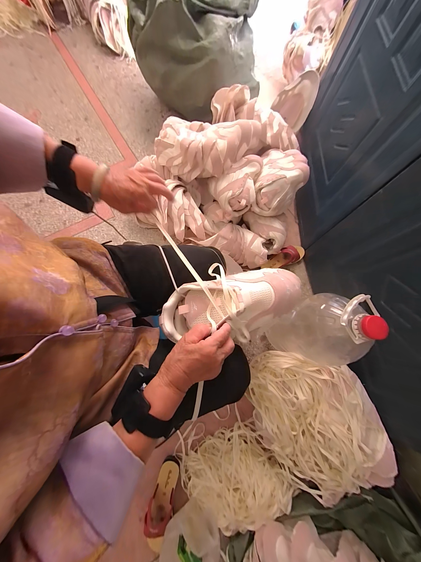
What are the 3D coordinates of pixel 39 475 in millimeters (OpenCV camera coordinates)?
(-141, 161, 152)

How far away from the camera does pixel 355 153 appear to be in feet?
1.840

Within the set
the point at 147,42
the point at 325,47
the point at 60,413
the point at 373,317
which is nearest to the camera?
the point at 60,413

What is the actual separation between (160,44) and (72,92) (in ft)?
2.573

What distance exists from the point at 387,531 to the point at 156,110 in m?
2.038

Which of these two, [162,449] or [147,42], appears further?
[147,42]

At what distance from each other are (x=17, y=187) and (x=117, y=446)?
0.392 meters

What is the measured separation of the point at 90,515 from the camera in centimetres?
18.1

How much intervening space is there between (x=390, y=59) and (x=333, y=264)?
53.4cm

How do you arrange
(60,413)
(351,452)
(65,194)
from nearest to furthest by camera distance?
(60,413) < (65,194) < (351,452)

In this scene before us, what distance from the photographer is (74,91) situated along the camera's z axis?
1107 millimetres

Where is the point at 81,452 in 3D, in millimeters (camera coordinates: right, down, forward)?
(-147, 195, 208)

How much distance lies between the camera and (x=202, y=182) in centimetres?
90.2

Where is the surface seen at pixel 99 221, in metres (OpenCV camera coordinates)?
(-0.529, -0.284, 0.875)

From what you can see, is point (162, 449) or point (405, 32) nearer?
point (405, 32)

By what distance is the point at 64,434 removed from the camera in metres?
0.176

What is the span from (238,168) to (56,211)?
882 mm

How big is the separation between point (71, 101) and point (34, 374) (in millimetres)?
1654

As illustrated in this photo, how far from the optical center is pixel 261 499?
55.4cm

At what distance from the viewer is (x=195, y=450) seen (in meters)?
0.650

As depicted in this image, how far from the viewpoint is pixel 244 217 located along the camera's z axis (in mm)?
831

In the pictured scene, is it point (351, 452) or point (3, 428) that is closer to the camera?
point (3, 428)

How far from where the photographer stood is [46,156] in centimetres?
25.9
